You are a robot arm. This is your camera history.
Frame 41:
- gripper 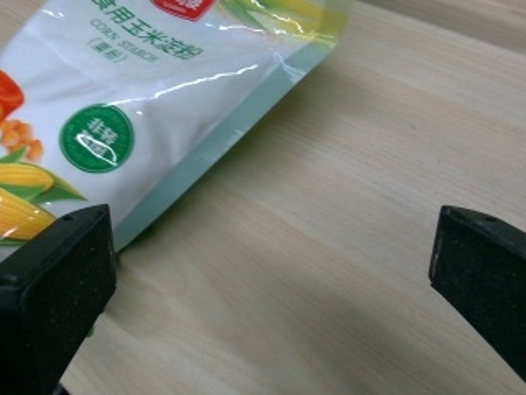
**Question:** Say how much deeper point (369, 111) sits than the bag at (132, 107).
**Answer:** 3.3 cm

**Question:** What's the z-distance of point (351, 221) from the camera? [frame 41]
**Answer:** 14.8 cm

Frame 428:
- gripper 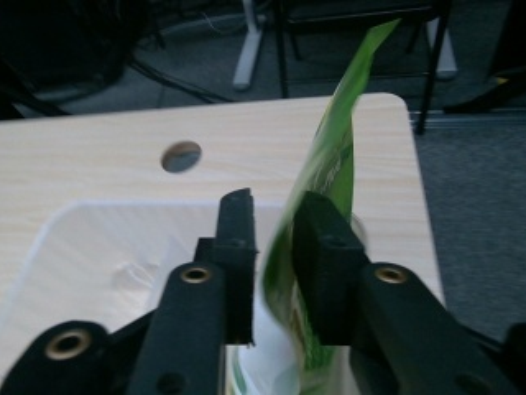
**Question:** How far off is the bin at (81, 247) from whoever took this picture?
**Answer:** 29.0 cm

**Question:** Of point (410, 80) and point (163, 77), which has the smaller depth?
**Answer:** point (410, 80)

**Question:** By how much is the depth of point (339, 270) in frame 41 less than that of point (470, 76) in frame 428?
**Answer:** 108.7 cm

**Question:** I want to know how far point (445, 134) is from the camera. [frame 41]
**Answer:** 15.2 cm

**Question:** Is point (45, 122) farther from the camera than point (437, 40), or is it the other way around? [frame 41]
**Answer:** point (437, 40)

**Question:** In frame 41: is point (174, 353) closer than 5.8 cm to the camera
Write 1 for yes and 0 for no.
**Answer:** 0

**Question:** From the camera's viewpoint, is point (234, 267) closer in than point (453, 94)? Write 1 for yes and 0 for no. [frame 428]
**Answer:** 1

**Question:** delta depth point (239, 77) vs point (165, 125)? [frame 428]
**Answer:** 97.1 cm

